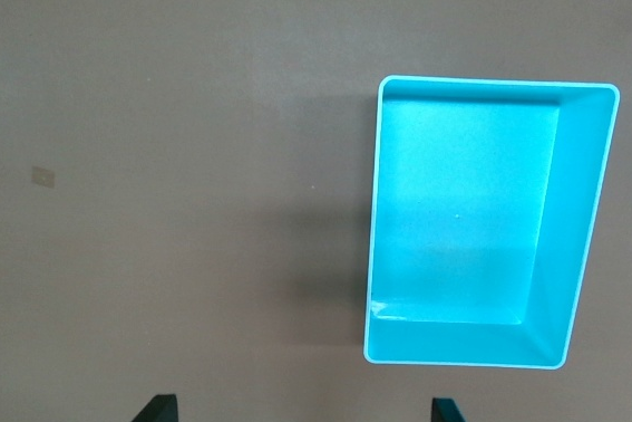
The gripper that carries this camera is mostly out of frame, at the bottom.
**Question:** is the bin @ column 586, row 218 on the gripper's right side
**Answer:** Yep.

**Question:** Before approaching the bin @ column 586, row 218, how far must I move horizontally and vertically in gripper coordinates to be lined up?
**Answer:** You'd move 28.6cm to the right and 6.1cm up.

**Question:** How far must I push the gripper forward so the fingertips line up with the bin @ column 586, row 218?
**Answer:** Looks like 31.0cm.

